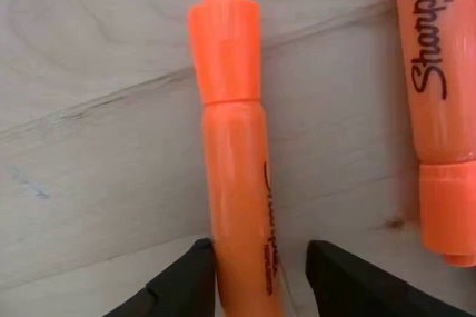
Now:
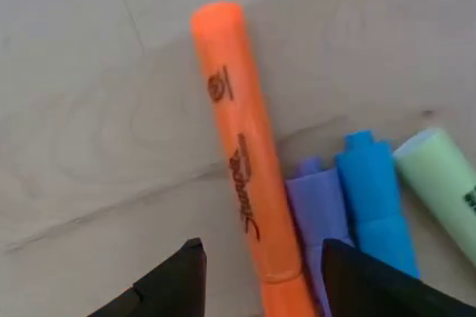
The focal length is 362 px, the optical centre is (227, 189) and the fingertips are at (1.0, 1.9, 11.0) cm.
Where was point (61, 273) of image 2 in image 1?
[145, 148]
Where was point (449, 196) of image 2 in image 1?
out of view
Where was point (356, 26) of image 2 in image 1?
out of view
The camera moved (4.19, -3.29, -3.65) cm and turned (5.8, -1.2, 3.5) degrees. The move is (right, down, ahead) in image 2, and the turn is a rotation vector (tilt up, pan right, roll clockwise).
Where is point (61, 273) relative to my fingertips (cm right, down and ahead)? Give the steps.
Match in image 1: (145, 148)
Lens distortion: small
Corrected for the turn = (145, 148) rotated by (-5.8, 1.2, -3.5) degrees = (152, 190)
Parallax in x = 152 − 61 = 91 px
Pixels from centre = 152 − 227 = -75 px
Depth = (focal length × move right − pixels from centre × move ahead) / parallax = (362 × 4.19 − (-75) × (-3.65)) / 91 = (1516.78 − 273.75) / 91 = 1243.03 / 91 = 13.7 cm
Right of the camera = (x − centre x) × depth / focal length = (61 − 227) × 13.7 / 362 = -6.3 cm
Down from the camera = (y − centre y) × depth / focal length = (273 − 189) × 13.7 / 362 = 3.2 cm
Offset = (right, down, depth) − fingertips = (-6.3, 3.2, 13.7) − (1.0, 1.9, 11.0) = (-7.3, 1.3, 2.7) cm
Between the fingers? no
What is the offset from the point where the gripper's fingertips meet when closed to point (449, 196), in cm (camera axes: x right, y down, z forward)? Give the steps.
Match in image 1: out of view, so can't triangulate
Depth by eye ≈ 11.7 cm
Right of the camera = (x − centre x) × depth / focal length = (449 − 227) × 11.7 / 362 = 7.2 cm
Down from the camera = (y − centre y) × depth / focal length = (196 − 189) × 11.7 / 362 = 0.2 cm
Offset = (right, down, depth) − fingertips = (7.2, 0.2, 11.7) − (1.0, 1.9, 11.0) = (6.2, -1.7, 0.7) cm
Between the fingers? no
